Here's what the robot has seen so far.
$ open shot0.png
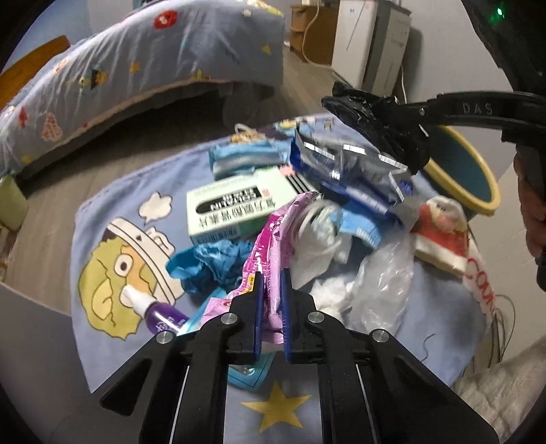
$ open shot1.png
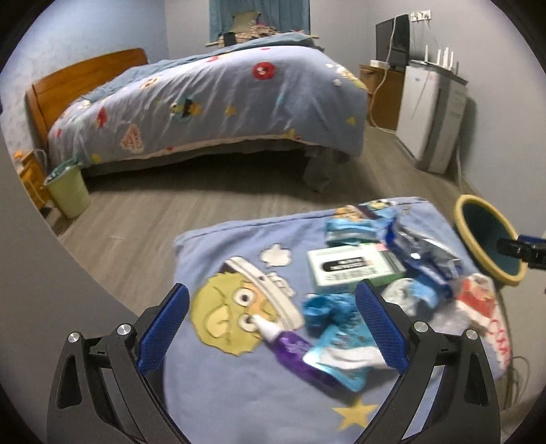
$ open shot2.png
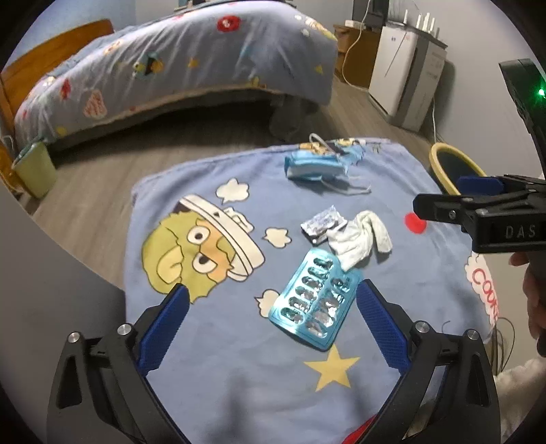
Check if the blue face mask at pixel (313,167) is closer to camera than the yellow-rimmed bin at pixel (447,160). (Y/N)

Y.

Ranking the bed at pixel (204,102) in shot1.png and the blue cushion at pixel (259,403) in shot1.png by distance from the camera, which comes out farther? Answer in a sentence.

Checking the bed at pixel (204,102) in shot1.png against the blue cushion at pixel (259,403) in shot1.png, the farther from the camera turns out to be the bed.

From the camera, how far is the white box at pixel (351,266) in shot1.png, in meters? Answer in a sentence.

The z-distance from the camera to the white box at pixel (351,266) in shot1.png is 0.264 m.

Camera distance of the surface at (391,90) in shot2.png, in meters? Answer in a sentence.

The surface at (391,90) in shot2.png has a depth from the camera of 0.826 m.

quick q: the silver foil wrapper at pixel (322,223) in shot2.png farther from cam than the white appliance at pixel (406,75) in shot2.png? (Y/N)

N.

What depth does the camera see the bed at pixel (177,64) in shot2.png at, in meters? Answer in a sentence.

Looking through the camera, the bed at pixel (177,64) in shot2.png is about 0.507 m away.

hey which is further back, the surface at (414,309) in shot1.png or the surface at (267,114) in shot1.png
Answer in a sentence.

Of the surface at (414,309) in shot1.png and the surface at (267,114) in shot1.png, the more distant from the viewpoint is the surface at (267,114) in shot1.png.

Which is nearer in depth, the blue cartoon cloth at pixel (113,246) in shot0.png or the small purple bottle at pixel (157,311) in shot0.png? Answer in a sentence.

Weighing the blue cartoon cloth at pixel (113,246) in shot0.png against the small purple bottle at pixel (157,311) in shot0.png for camera distance, the nearer is the small purple bottle.

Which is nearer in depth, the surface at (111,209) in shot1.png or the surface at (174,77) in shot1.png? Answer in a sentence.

Between the surface at (174,77) in shot1.png and the surface at (111,209) in shot1.png, the nearer to the camera turns out to be the surface at (174,77) in shot1.png.

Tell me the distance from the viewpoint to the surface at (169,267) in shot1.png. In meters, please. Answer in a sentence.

Seen from the camera, the surface at (169,267) in shot1.png lies at a depth of 0.579 m.

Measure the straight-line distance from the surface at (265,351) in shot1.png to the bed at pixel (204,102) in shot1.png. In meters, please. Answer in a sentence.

The surface at (265,351) in shot1.png and the bed at pixel (204,102) in shot1.png are 0.778 m apart.

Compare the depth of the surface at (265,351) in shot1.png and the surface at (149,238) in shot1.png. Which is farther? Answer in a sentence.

When the surface at (265,351) in shot1.png and the surface at (149,238) in shot1.png are compared by camera distance, the farther is the surface at (149,238) in shot1.png.

